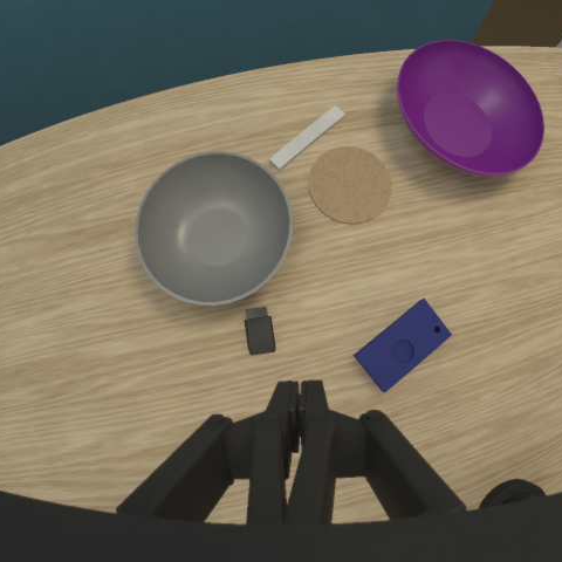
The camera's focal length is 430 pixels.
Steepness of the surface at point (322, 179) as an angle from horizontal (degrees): 0 deg
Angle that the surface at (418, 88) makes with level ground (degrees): 39 deg
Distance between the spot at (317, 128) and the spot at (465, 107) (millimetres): 192 mm
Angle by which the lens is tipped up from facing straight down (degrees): 10 deg
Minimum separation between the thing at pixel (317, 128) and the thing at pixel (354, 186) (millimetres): 18 mm
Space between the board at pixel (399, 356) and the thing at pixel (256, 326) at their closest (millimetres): 77 mm
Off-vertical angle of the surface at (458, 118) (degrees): 90 deg
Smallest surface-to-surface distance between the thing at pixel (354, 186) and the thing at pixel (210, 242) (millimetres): 45 mm
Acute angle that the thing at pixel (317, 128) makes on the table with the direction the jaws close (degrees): 43 deg
